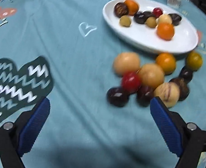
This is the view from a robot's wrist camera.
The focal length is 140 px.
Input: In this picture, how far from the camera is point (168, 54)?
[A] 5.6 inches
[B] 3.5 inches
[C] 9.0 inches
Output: C
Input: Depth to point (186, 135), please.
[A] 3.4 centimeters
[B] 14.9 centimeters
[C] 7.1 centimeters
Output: C
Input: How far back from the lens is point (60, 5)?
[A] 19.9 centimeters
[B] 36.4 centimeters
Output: B
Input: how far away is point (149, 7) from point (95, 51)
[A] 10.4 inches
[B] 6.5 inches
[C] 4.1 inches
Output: A
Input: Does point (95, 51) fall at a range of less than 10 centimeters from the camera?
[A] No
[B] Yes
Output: A
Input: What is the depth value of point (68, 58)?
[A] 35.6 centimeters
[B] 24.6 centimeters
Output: B
